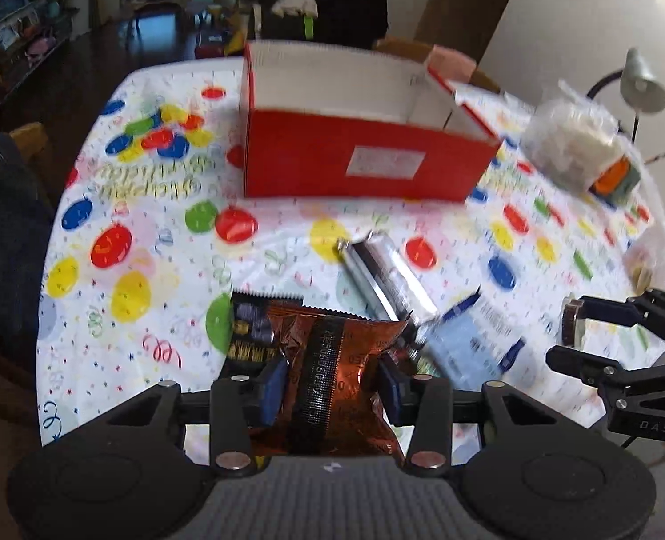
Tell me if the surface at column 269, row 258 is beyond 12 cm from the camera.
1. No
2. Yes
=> 2
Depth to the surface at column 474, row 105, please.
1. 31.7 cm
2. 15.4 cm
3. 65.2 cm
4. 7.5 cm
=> 3
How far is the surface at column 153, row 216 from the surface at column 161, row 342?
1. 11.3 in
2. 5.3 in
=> 2
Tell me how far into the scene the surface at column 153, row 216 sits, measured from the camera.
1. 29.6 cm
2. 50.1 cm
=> 1
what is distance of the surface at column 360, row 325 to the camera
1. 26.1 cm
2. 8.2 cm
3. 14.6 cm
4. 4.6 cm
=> 3
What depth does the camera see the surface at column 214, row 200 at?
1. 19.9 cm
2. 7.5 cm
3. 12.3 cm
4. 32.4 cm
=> 4
